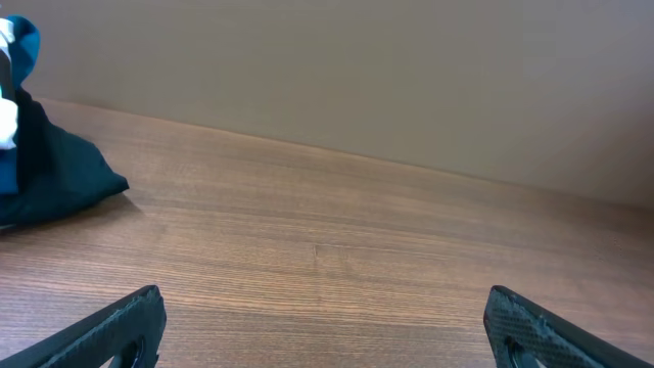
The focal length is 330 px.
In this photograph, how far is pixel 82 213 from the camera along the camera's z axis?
0.339 m

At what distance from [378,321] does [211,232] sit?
198mm

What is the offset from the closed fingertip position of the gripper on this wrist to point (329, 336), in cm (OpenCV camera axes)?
(0.2, 9.9, 19.3)

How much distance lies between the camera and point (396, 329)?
0.313 meters

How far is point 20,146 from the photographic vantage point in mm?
290

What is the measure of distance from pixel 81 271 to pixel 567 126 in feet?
2.673

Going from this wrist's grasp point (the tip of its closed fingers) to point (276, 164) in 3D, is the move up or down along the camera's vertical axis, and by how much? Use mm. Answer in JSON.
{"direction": "up", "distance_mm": 67}

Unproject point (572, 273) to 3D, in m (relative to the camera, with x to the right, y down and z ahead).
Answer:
(0.355, 0.128, 0.476)

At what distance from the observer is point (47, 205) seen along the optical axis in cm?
29.6

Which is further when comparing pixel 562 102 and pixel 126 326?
pixel 562 102

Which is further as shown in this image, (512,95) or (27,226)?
(512,95)

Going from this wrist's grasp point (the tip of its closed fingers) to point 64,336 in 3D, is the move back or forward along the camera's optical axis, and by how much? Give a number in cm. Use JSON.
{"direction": "back", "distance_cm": 3.1}

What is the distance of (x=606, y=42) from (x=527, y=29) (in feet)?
0.511

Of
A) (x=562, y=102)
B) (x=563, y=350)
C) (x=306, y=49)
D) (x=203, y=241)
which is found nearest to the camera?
(x=563, y=350)

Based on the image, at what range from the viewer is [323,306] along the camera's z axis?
1.034ft

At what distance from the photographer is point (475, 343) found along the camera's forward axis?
321 millimetres

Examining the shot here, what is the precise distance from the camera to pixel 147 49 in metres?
0.516

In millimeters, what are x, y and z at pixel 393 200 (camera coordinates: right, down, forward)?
(105, 25, 527)

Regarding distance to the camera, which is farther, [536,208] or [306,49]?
[536,208]

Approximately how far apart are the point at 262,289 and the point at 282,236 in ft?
0.274

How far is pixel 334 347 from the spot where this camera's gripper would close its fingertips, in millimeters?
213

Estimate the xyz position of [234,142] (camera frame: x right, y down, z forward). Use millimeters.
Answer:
(-158, -72, 563)

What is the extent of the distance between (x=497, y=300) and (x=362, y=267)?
293 mm

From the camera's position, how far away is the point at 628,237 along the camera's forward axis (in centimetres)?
64.1

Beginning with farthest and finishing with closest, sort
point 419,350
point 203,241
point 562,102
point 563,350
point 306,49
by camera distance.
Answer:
point 562,102, point 306,49, point 203,241, point 419,350, point 563,350

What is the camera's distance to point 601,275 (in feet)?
1.608

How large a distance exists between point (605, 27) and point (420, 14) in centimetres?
32.8
